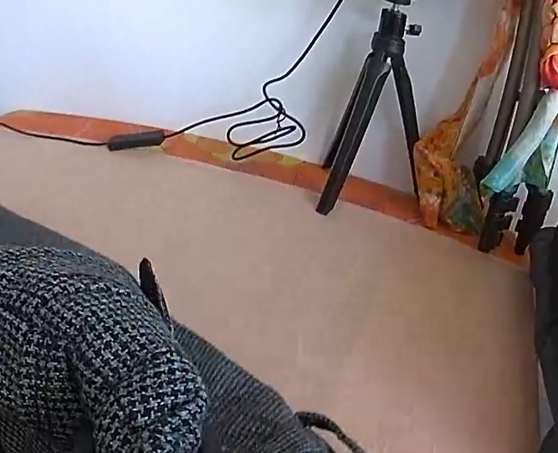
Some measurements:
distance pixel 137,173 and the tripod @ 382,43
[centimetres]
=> 28.9 centimetres
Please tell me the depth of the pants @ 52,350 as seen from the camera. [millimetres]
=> 102 millimetres
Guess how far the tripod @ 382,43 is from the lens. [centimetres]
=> 47.0 centimetres
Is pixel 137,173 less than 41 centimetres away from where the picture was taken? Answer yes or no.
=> no
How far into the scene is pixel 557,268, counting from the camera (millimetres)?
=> 377 millimetres
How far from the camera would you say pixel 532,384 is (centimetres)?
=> 33.9 centimetres
